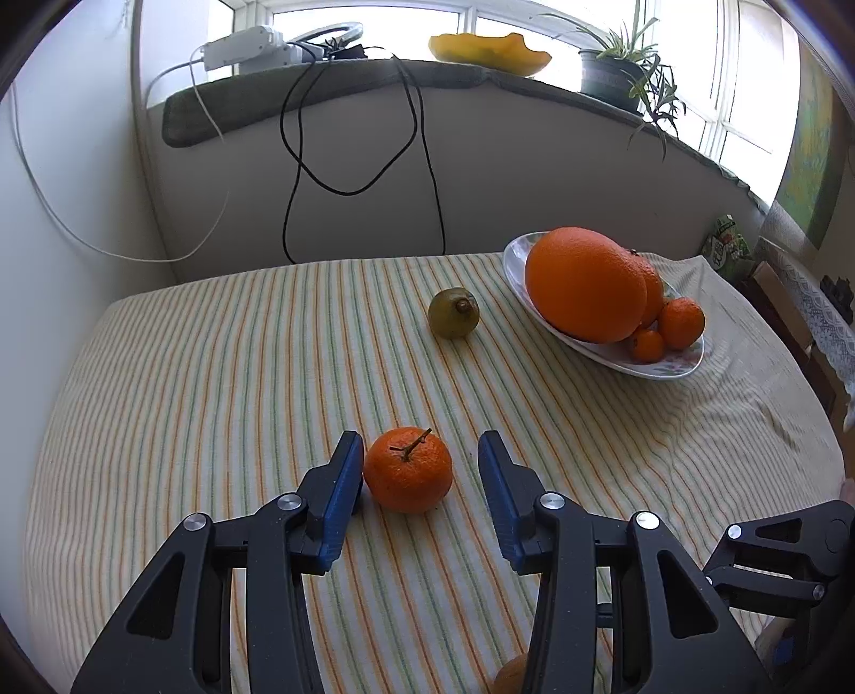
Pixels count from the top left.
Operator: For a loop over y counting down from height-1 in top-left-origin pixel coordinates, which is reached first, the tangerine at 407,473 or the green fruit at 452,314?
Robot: the tangerine
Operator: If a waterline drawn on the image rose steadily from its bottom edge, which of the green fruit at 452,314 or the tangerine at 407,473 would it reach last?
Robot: the green fruit
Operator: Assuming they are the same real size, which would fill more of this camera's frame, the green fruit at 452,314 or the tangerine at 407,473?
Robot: the tangerine
